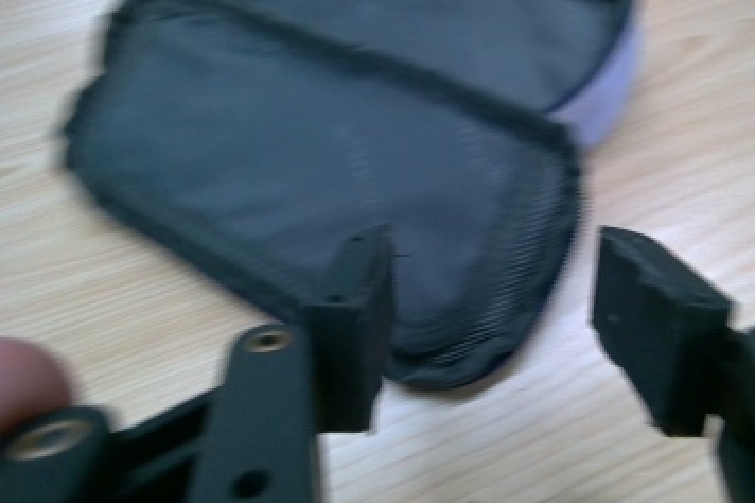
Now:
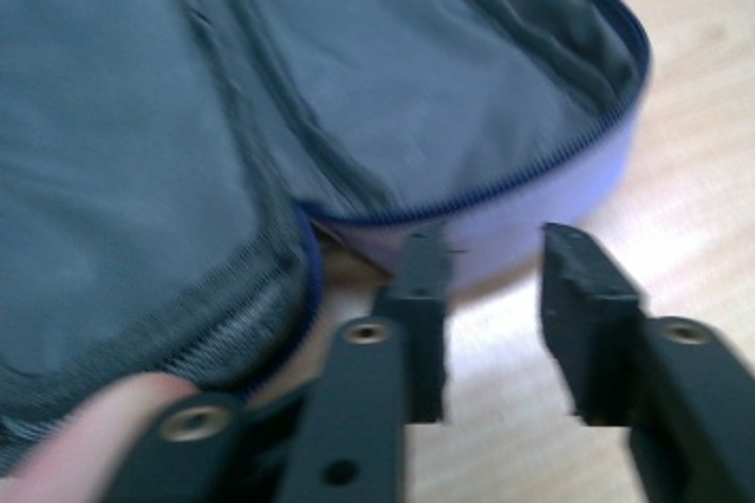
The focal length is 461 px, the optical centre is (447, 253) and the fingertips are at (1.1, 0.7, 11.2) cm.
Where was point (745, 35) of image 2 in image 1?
[726, 41]
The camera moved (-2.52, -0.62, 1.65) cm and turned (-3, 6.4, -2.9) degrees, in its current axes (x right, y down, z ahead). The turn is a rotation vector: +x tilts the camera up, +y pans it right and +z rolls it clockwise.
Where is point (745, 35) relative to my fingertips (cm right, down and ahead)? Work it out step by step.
Match in image 1: (726, 41)
Lens distortion: small
Without the rotation = (726, 41) rotated by (3, -6.4, 2.9) degrees = (676, 38)
Disparity in x = 676 - 745 = -69 px
Pixels from centre = 676 - 447 = 229 px
Depth = (focal length · move right - pixels from centre · move ahead) / disparity = (461 · (-2.52) - 229 · 1.65) / (-69) = (-1161.72 - 377.85) / (-69) = -1539.57 / (-69) = 22.3 cm
Right of the camera ≈ 14.6 cm
Down from the camera ≈ -10.7 cm
Offset = (right, down, depth) - fingertips = (14.6, -10.7, 22.3) - (1.1, 0.7, 11.2) = (13.5, -11.4, 11.1) cm
Is that point where the fingertips would close? no
